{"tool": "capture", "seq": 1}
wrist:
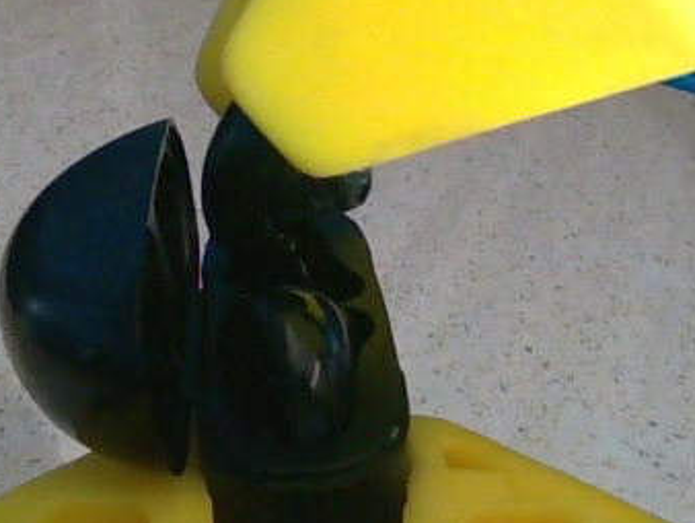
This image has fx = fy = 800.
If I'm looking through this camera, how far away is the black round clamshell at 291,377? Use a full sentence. The estimated depth of the black round clamshell at 291,377 from the camera is 7.0 cm.
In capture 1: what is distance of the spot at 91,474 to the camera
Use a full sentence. The distance between the camera and the spot at 91,474 comes out to 7.4 cm.
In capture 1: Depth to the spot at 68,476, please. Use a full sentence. The distance between the lens and the spot at 68,476 is 7.4 cm.
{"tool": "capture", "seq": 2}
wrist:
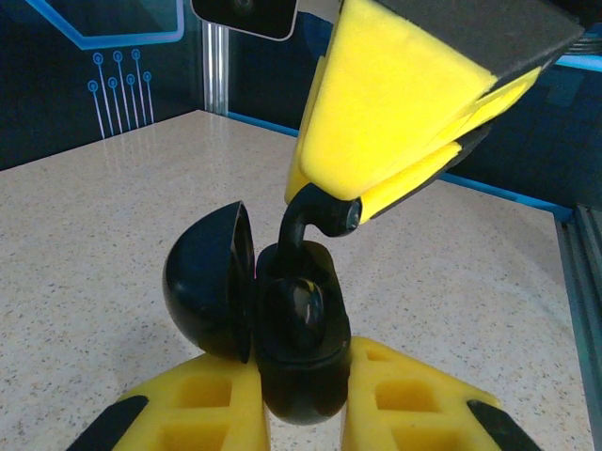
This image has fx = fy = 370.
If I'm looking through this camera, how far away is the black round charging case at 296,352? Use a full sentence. From the look of it, the black round charging case at 296,352 is 6.9 cm from the camera.
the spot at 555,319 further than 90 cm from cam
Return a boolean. false
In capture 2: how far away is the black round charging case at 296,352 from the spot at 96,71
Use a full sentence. A string stretched from the spot at 96,71 to the black round charging case at 296,352 would measure 65.7 cm.
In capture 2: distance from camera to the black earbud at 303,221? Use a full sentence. The z-distance from the camera to the black earbud at 303,221 is 8.6 cm.
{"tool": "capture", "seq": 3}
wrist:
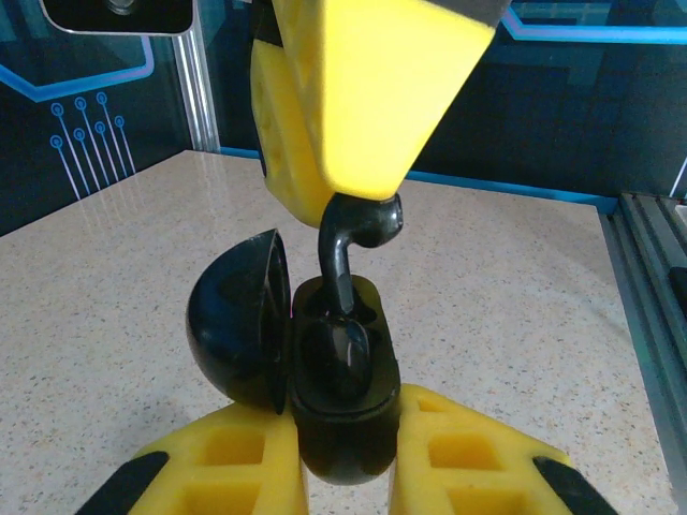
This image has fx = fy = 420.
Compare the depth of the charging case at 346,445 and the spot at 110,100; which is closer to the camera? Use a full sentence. In the depth comparison of the charging case at 346,445 and the spot at 110,100, the closer one is the charging case at 346,445.
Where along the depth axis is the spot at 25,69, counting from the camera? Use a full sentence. The range from the camera to the spot at 25,69 is 51.9 cm.
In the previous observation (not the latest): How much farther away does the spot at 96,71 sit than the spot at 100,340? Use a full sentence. Depth-wise, the spot at 96,71 exceeds the spot at 100,340 by 28.3 cm.
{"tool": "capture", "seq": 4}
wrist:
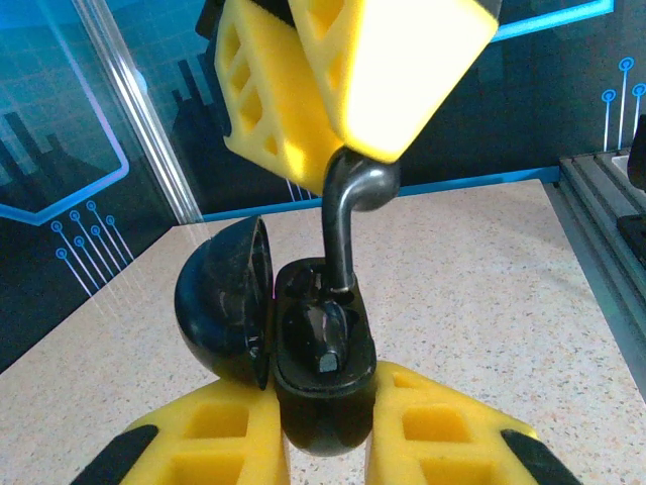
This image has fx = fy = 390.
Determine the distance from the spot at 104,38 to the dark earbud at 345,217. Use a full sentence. The real-world distance between the spot at 104,38 and the dark earbud at 345,217 is approximately 82.8 cm.
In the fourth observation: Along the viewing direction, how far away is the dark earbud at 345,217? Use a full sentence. The distance between the camera and the dark earbud at 345,217 comes out to 8.0 cm.
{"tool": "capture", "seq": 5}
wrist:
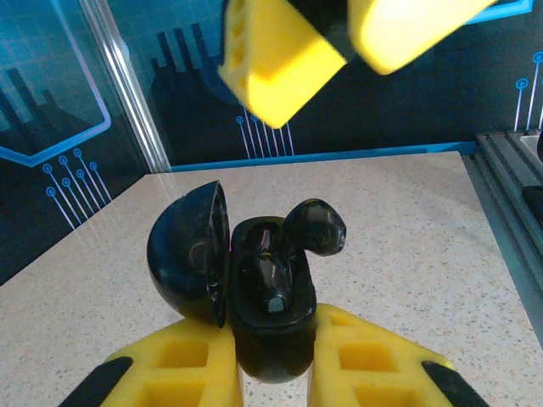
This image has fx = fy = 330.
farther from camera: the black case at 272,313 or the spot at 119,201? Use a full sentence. Of the black case at 272,313 and the spot at 119,201, the one farther from the camera is the spot at 119,201.
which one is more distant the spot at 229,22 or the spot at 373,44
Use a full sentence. In this photo, of the spot at 229,22 and the spot at 373,44, the more distant one is the spot at 229,22.
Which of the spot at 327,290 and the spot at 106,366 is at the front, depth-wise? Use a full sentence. The nearer to the camera, of the spot at 327,290 and the spot at 106,366, is the spot at 106,366.
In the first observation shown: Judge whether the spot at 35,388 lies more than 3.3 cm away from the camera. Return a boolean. true
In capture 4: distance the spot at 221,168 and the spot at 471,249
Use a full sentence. Going straight from the spot at 221,168 to the spot at 471,249 covers 54.0 cm.
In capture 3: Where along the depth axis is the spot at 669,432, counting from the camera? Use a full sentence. The spot at 669,432 sits 29.8 cm from the camera.
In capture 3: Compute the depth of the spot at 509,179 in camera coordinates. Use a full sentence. The depth of the spot at 509,179 is 66.3 cm.
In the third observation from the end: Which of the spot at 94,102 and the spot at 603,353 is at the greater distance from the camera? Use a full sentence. As for the spot at 94,102 and the spot at 603,353, the farther away is the spot at 94,102.
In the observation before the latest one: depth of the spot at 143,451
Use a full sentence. The distance from the camera to the spot at 143,451 is 5.6 cm.
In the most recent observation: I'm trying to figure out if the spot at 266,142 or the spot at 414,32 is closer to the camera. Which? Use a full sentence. Of the spot at 266,142 and the spot at 414,32, the one in front from the camera's view is the spot at 414,32.
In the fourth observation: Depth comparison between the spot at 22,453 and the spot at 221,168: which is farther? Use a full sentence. Measured from the camera, the farther of the spot at 22,453 and the spot at 221,168 is the spot at 221,168.
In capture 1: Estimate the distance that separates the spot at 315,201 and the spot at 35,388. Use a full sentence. In the real scene, the spot at 315,201 and the spot at 35,388 are separated by 3.1 cm, point to point.
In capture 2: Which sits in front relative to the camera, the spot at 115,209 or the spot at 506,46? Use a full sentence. Between the spot at 506,46 and the spot at 115,209, the nearer to the camera turns out to be the spot at 506,46.
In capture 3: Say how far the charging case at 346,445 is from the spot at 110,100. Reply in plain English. Straight-line distance, the charging case at 346,445 to the spot at 110,100: 72.3 cm.
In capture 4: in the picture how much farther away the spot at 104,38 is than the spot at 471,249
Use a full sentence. How much farther the spot at 104,38 is than the spot at 471,249 from the camera: 22.8 cm.
